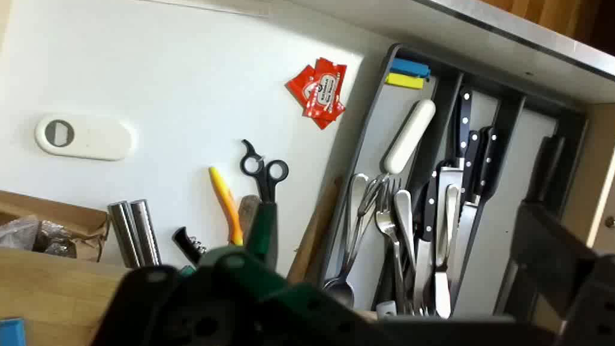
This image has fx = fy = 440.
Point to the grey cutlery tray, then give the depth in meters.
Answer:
x=370, y=118, 0.573m
